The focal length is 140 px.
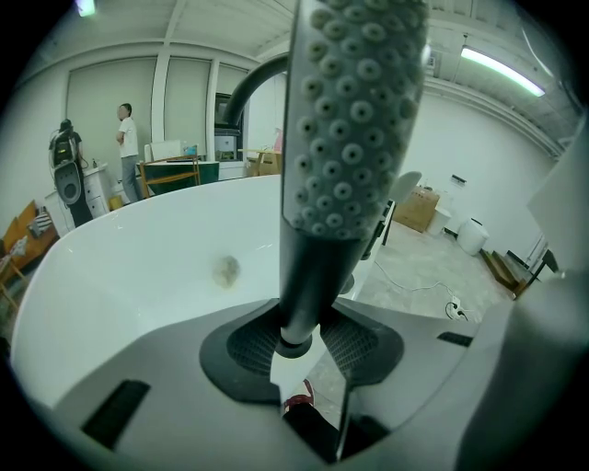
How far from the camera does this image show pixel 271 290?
661mm

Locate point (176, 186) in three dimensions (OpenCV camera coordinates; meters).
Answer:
(-1.616, -0.635, 1.489)

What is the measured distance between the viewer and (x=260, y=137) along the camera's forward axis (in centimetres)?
269.2

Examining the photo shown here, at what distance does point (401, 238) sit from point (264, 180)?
1678mm

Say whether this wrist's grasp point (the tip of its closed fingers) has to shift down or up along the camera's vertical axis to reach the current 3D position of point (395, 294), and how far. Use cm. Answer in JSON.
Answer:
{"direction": "down", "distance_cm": 37.4}

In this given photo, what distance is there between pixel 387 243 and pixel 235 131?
3.390 metres

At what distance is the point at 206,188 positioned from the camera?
22.17 inches

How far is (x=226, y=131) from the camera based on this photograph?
2289 mm

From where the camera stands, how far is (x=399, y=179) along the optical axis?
0.782m

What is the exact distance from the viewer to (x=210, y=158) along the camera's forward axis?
2.198 meters

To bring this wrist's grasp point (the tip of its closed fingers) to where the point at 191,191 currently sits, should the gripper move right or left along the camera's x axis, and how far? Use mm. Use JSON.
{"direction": "left", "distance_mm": 464}

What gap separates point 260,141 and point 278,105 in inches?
39.85

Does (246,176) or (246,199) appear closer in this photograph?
(246,199)

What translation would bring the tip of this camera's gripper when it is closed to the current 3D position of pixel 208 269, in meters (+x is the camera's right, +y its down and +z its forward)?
(-0.445, 0.126, 0.508)

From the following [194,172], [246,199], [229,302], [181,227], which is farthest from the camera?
[194,172]

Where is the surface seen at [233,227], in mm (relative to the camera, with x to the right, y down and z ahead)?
(-333, -29, 703)

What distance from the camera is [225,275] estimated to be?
624 millimetres

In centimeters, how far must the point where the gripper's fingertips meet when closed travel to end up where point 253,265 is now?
72.2

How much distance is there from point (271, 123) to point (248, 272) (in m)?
3.377

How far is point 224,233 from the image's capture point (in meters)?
0.667

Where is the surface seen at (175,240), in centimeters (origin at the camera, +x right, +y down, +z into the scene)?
(-51.6, 3.2, 48.7)

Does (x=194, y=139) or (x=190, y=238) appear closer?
(x=190, y=238)

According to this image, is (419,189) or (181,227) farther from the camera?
(419,189)

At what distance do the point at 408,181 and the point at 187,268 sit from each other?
1402 millimetres

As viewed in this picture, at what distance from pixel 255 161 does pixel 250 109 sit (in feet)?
3.887

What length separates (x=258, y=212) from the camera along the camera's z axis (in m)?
0.814

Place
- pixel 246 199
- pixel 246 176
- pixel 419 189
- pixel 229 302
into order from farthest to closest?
pixel 246 176 > pixel 419 189 > pixel 246 199 > pixel 229 302
